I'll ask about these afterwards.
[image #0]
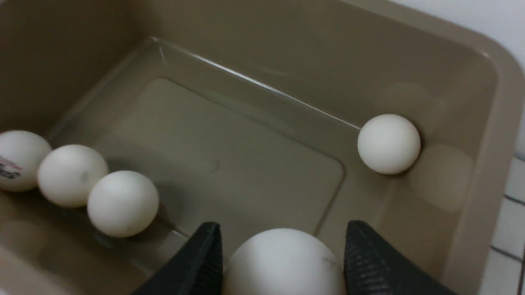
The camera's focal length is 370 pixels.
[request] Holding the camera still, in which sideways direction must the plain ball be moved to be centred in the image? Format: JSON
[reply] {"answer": "right"}
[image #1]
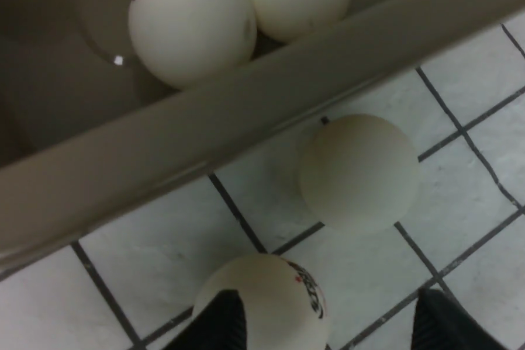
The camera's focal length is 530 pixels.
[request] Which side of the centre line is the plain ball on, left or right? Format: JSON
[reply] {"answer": "right"}
